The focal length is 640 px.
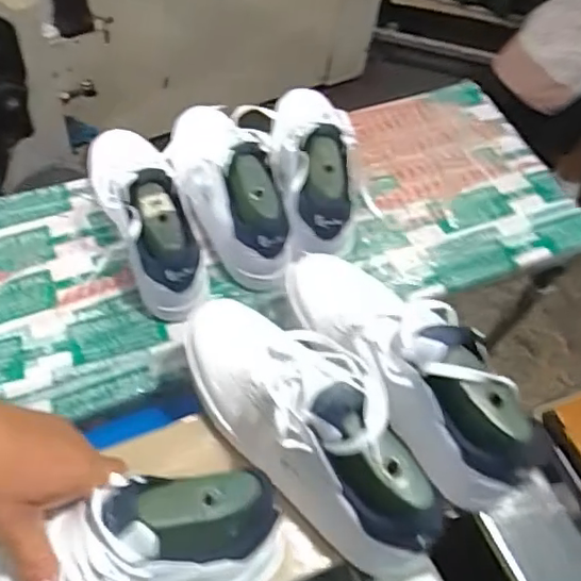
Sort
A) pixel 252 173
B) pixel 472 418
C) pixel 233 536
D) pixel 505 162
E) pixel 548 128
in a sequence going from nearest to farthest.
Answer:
pixel 233 536 < pixel 472 418 < pixel 252 173 < pixel 505 162 < pixel 548 128

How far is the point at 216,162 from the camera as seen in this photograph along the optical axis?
72.6cm

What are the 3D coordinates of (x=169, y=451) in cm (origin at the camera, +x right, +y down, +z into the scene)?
(-11.1, 14.6, 58.3)

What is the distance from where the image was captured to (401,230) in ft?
2.765

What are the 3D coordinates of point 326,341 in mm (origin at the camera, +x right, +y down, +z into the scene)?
(30, 43, 571)

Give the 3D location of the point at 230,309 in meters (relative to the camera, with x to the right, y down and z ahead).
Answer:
(-0.058, 0.017, 0.607)

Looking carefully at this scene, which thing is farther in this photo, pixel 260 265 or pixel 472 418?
pixel 260 265

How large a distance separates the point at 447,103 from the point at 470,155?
4.04 inches

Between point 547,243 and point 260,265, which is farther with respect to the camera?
point 547,243

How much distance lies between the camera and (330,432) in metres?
0.488

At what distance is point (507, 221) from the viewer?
0.857m

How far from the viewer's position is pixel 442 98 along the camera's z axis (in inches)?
38.10

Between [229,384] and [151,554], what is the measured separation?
0.563ft

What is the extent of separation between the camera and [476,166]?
2.957 feet

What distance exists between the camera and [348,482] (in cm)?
50.0

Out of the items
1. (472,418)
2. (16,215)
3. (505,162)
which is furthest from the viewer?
(505,162)

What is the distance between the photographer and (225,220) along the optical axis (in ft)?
2.449

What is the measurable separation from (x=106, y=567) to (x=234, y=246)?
1.314ft

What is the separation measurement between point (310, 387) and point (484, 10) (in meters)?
1.596

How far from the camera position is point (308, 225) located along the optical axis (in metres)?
0.738

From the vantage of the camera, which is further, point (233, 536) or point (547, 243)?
point (547, 243)

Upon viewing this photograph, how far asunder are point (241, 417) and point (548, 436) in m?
0.436

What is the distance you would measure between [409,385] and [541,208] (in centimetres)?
45.0
